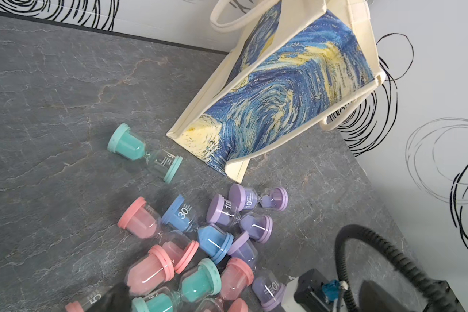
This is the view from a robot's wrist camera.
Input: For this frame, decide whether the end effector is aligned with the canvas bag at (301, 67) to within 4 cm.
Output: no
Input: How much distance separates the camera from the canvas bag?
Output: 33.9 cm
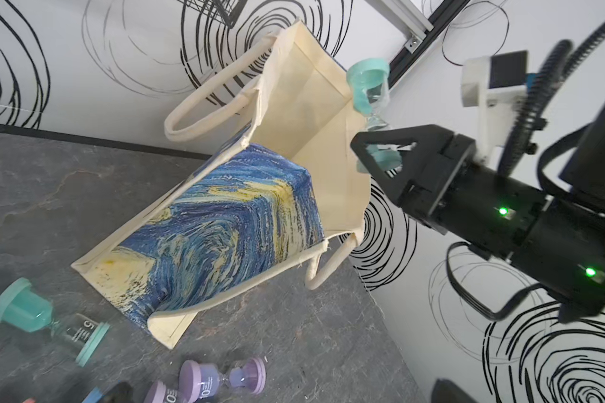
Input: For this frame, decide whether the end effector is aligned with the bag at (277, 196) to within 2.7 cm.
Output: no
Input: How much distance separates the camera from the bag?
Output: 30.7 cm
